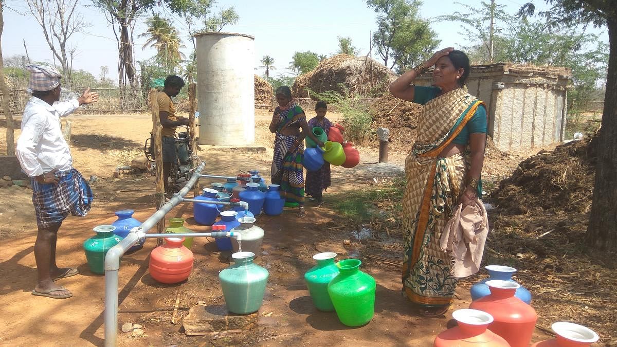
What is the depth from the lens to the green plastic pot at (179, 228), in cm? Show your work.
Opposite edges: (169, 218), (191, 249)
True size parallel to the image plane: about 31.6 cm
Apparent size = sqrt((191 - 169)^2 + (249 - 218)^2) = 38 px
Focal length: about 450 px
Distance = focal length * true size / apparent size = 450 * 31.6 / 38 = 374.2 cm
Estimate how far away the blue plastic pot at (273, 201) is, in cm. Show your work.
Opposite edges: (277, 184), (272, 215)
True size parallel to the image plane: about 36.7 cm
Apparent size = sqrt((277 - 272)^2 + (215 - 184)^2) = 31 px
Distance = focal length * true size / apparent size = 450 * 36.7 / 31 = 532.7 cm
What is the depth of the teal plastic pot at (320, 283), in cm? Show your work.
Opposite edges: (327, 252), (320, 310)
True size parallel to the image plane: about 39.1 cm
Apparent size = sqrt((327 - 320)^2 + (310 - 252)^2) = 58 px
Distance = focal length * true size / apparent size = 450 * 39.1 / 58 = 303.4 cm
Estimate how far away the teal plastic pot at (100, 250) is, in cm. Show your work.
Opposite edges: (114, 226), (91, 271)
True size parallel to the image plane: about 39.1 cm
Apparent size = sqrt((114 - 91)^2 + (271 - 226)^2) = 51 px
Distance = focal length * true size / apparent size = 450 * 39.1 / 51 = 345.0 cm
